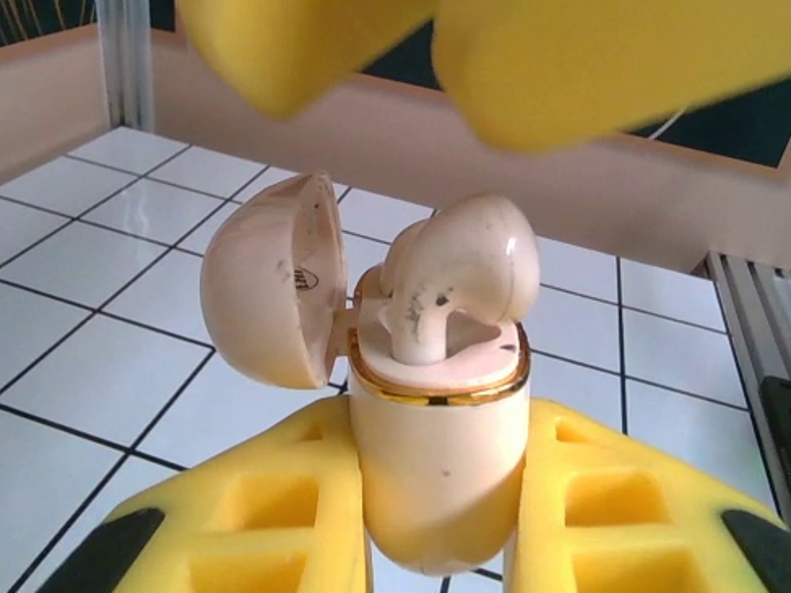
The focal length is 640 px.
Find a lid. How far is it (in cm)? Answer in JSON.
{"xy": [273, 288], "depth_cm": 6.8}
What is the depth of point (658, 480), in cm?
6.8
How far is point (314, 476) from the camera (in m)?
0.070
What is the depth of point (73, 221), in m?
0.583
